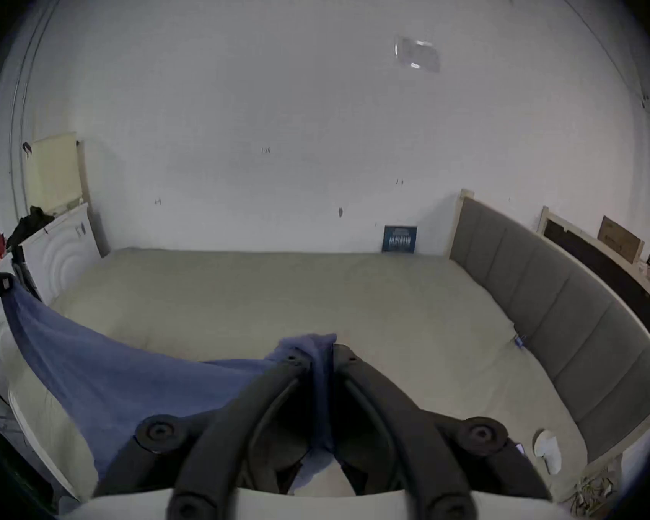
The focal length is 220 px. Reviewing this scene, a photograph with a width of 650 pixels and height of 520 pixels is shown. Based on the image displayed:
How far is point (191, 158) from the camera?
0.83m

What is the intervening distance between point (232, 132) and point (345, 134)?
0.50 metres

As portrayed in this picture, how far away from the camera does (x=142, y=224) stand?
3.171 feet

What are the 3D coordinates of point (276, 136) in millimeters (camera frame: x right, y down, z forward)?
(-211, -526, 816)

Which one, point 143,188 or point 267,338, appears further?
point 143,188

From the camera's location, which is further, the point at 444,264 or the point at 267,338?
the point at 444,264

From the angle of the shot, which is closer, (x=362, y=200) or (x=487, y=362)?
(x=487, y=362)

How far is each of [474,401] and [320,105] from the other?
1119 millimetres

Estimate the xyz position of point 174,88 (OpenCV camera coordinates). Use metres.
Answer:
(-0.724, -0.805, 0.647)

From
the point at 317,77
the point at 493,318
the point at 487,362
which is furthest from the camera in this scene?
the point at 317,77

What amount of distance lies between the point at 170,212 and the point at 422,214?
51.71 inches

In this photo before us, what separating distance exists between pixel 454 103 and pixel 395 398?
1.18 meters

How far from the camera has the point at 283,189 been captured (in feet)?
3.05

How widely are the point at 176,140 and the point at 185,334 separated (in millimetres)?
881

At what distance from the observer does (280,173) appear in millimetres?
894

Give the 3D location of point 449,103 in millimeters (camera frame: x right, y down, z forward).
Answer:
(585, -729, 729)

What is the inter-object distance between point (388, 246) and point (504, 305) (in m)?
0.63

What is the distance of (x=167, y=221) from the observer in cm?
96.9

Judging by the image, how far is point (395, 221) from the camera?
1.02 m

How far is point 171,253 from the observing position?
38.83 inches

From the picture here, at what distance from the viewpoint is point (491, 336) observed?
503 mm

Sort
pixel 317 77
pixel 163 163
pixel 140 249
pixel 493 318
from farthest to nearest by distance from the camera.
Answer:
pixel 140 249 → pixel 163 163 → pixel 317 77 → pixel 493 318

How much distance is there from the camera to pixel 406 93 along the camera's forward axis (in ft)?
2.38
